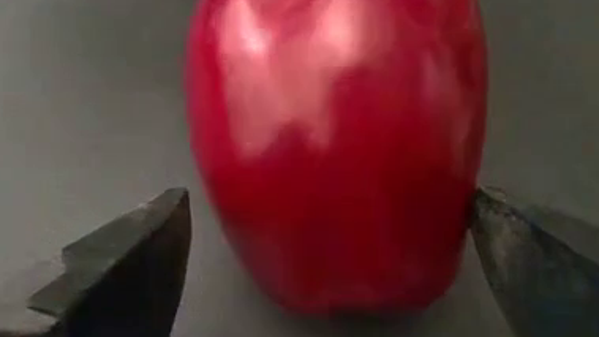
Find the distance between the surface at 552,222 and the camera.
~3.2 inches
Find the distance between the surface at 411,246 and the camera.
~4.2 inches
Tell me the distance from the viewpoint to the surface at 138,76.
~6.7 inches
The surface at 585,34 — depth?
~7.4 inches
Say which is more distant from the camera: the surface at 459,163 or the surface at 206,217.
the surface at 206,217
